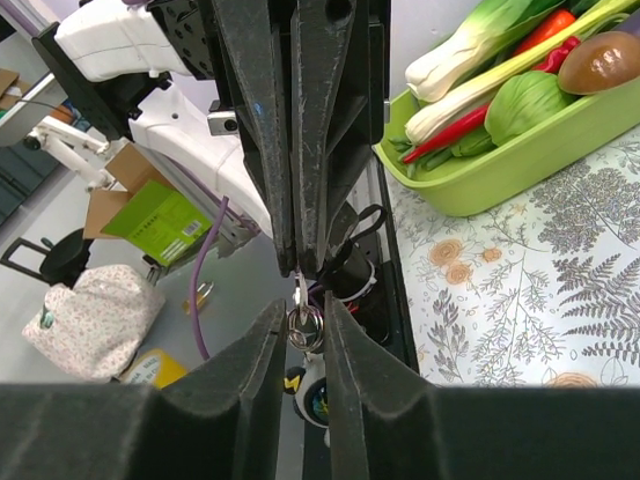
Quick one: pixel x=521, y=369 nearer the lens than pixel x=314, y=228? Return a boolean.
Answer:
false
farther from camera: pixel x=352, y=182 than pixel x=83, y=263? Return a boolean.
Answer:
false
Pixel x=186, y=278 vs pixel x=229, y=19: is the first one farther from the camera? Return a boolean.
Answer:
true
Pixel x=82, y=20 — depth (cm)? Round it. Tell me briefly.
Answer:
Looks like 38 centimetres.
